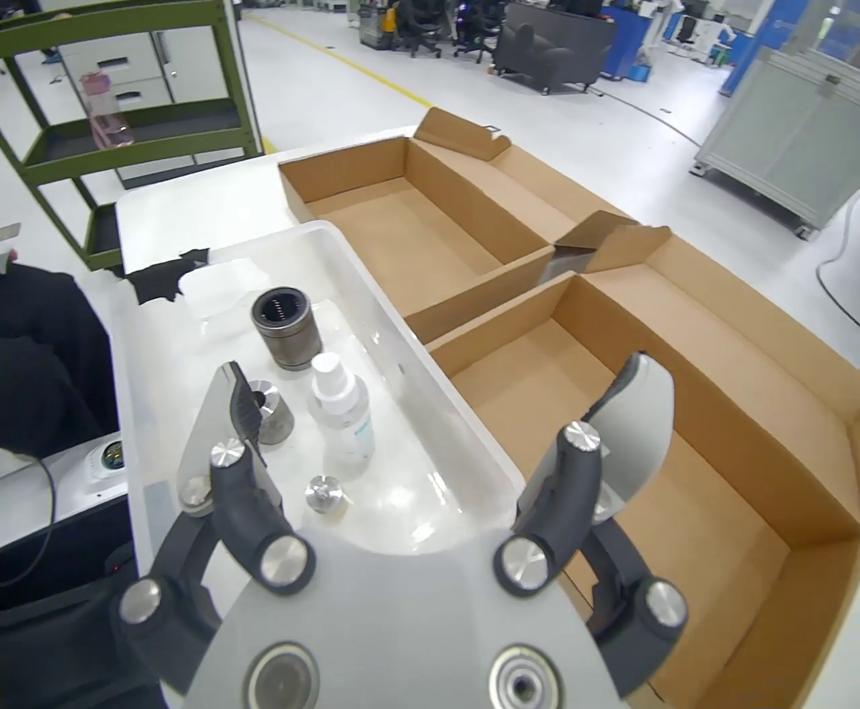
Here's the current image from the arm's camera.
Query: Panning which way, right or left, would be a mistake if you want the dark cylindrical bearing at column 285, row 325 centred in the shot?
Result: Right.
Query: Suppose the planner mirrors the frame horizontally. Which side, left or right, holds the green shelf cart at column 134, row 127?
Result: Right.
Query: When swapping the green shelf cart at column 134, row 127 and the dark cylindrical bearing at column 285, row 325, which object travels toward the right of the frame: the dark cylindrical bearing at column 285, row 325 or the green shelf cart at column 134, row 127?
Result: The green shelf cart.
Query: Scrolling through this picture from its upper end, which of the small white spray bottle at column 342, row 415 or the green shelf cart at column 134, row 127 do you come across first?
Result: The green shelf cart.
